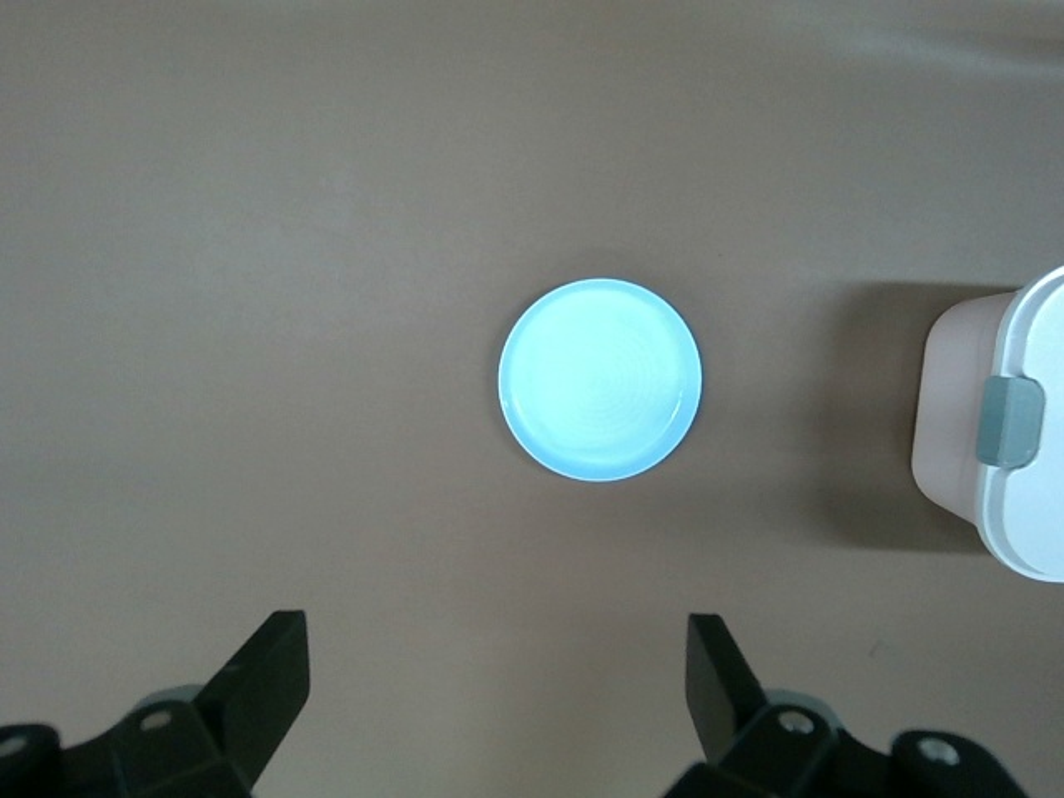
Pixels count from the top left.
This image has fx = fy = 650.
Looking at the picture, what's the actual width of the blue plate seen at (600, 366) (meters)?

My estimate is 0.185 m.

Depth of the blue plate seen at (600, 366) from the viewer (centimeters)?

The depth is 60.1 cm.

